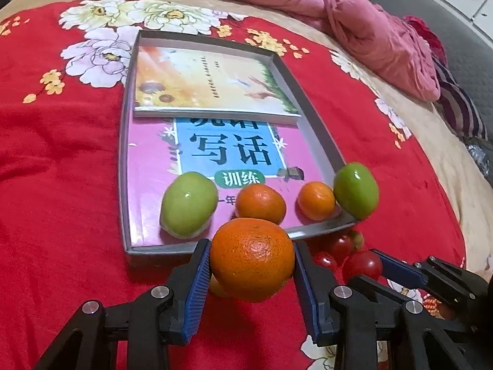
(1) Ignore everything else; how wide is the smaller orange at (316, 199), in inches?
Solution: Approx. 1.4 inches.
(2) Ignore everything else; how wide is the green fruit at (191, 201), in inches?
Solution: Approx. 1.4 inches.
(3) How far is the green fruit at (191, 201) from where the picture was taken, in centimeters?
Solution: Approx. 15.5 centimeters.
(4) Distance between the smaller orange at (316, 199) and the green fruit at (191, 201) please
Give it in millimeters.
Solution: Approx. 118 millimeters.
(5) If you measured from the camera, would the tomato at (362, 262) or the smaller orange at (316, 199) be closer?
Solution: The tomato.
